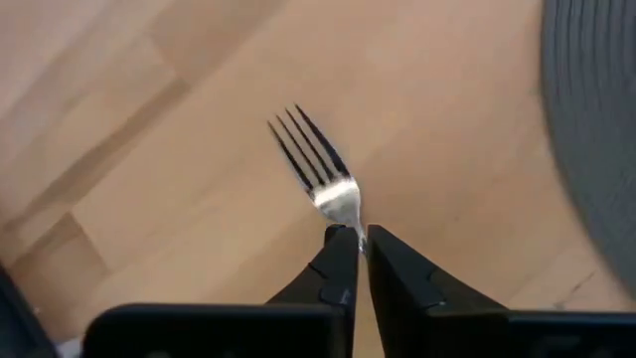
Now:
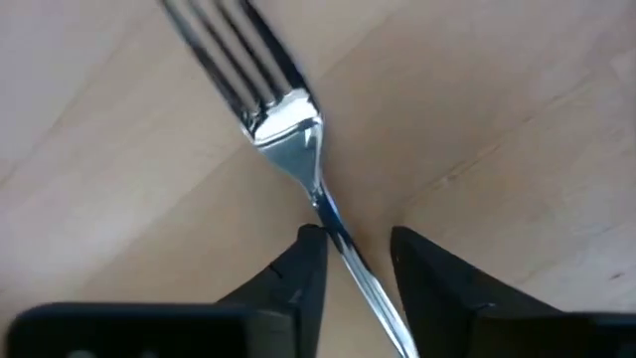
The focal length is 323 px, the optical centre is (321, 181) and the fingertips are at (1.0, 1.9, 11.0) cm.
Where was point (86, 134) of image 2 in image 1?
[206, 207]
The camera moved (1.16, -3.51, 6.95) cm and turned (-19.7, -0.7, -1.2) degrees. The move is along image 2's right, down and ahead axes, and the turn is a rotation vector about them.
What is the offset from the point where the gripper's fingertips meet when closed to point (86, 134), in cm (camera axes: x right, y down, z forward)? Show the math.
Same point in image 1: (206, 207)
Lens distortion: small
With the camera's turn undone = (206, 207) rotated by (19.7, 0.7, 1.2) degrees = (207, 91)
Shift in x = 207 − 86 = 121 px
Pixels from centre = 207 − 321 = -114 px
Depth = (focal length × move right − pixels from centre × move ahead) ÷ shift = (323 × 1.16 − (-114) × 6.95) ÷ 121 = (374.68 − (-792.3)) ÷ 121 = 1166.98 ÷ 121 = 9.6 cm
Right of the camera = (x − centre x) × depth ÷ focal length = (86 − 321) × 9.6 ÷ 323 = -7.0 cm
Down from the camera = (y − centre y) × depth ÷ focal length = (134 − 181) × 9.6 ÷ 323 = -1.4 cm
From the fingertips = (right, down, depth) − fingertips = (-7.0, -1.4, 9.6) − (1.0, 1.9, 11.0) = (-8.0, -3.3, -1.4) cm
If I closed now, would that point be between the fingertips? no
